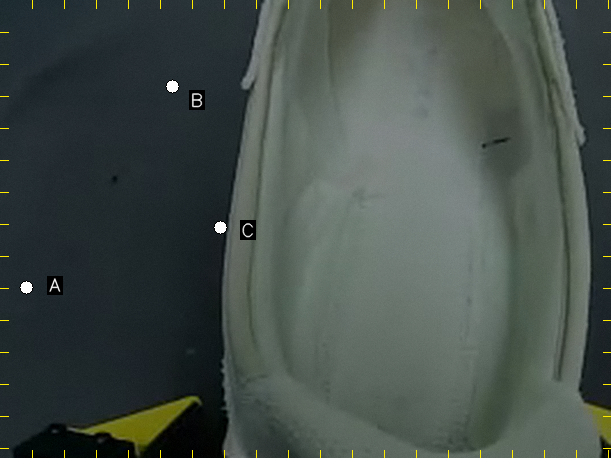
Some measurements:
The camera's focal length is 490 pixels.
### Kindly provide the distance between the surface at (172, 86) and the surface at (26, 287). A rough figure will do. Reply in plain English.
I get 0.12m.

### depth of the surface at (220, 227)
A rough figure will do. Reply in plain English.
That's 0.19m.

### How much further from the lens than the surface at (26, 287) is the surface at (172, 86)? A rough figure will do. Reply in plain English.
My estimate is 0.05m.

